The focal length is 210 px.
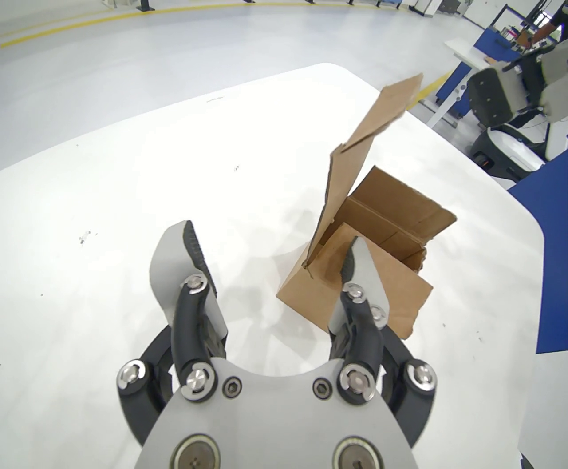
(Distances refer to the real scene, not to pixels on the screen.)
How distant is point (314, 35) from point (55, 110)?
2.747 metres

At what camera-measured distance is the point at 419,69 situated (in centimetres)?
266.6

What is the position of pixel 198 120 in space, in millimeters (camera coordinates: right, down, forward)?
(-112, -170, 296)

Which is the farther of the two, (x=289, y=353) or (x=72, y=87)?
(x=72, y=87)

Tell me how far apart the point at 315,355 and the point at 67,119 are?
65.74 inches

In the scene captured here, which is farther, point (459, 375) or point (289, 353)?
point (459, 375)

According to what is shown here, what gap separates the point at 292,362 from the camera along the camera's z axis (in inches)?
7.10

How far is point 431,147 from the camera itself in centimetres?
40.7

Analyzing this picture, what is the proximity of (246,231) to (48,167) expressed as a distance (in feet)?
0.746

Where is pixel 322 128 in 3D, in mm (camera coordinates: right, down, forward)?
(77, -188, 354)

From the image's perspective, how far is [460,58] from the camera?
1.312 m

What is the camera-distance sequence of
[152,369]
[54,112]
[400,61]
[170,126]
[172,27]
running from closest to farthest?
[152,369] → [170,126] → [54,112] → [172,27] → [400,61]

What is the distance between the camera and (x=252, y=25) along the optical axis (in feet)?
7.122

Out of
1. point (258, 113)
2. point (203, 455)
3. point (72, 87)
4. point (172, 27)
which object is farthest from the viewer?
point (172, 27)

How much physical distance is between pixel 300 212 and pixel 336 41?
3.294m

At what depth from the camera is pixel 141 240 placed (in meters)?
0.200

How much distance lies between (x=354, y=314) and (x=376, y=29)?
187.20 inches

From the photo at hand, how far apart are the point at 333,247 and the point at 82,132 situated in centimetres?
152.4

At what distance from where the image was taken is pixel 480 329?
0.779ft

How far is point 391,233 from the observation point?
6.33 inches

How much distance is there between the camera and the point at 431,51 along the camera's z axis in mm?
3167

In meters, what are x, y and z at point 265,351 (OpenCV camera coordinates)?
(-0.010, 0.095, 0.180)

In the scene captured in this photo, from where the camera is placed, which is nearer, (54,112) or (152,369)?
(152,369)
